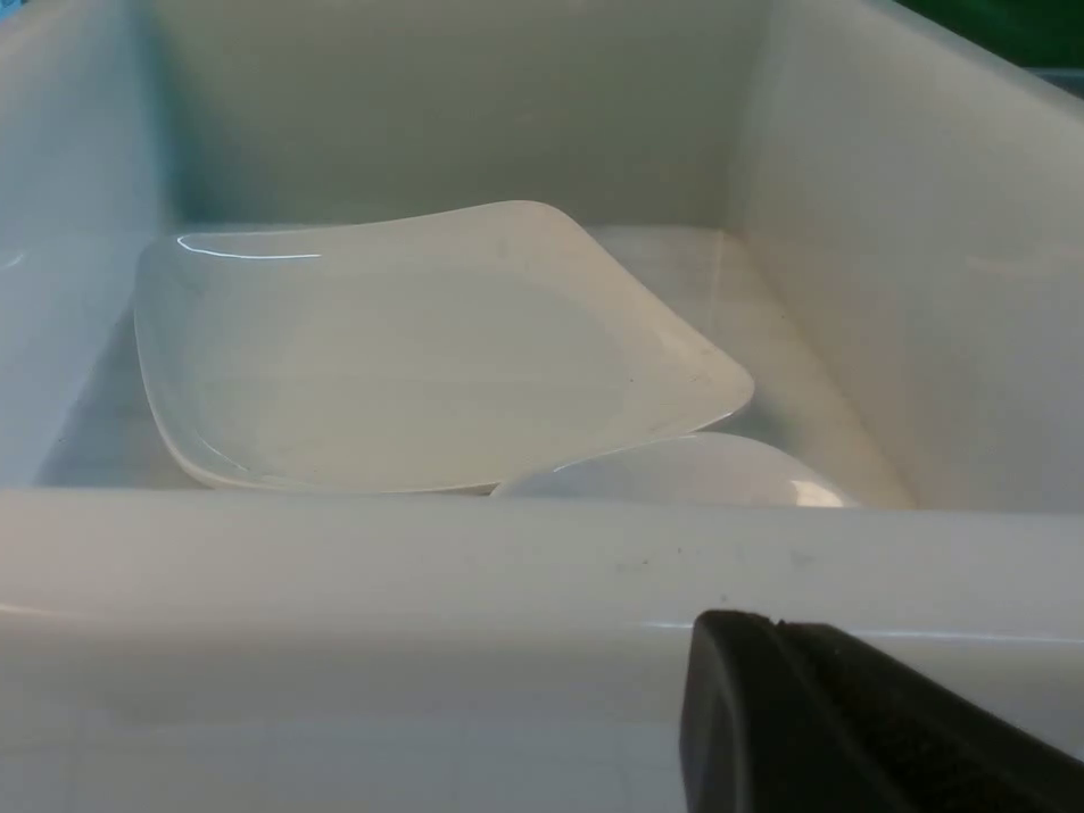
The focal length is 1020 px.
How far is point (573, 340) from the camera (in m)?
0.476
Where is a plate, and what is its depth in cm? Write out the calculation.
Location: (429, 354)
Endpoints: (145, 382), (690, 326)
Apparent size = √((690 - 145)² + (382 - 326)²) = 548 px
True size ≈ 24.7 cm
Distance from the camera = focal length × true size / apparent size = 1020 × 24.7 / 548 = 46.0 cm
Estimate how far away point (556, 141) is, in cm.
56.9
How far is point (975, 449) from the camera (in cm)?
35.6
